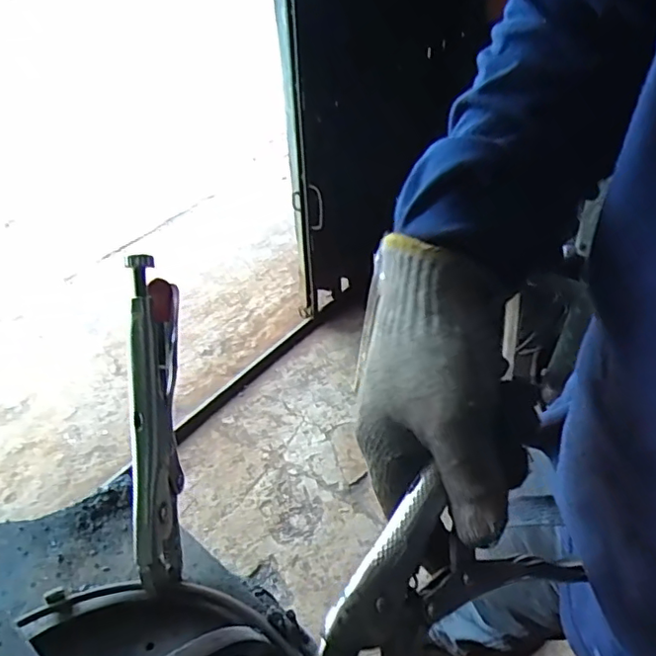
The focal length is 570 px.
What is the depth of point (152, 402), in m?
0.307
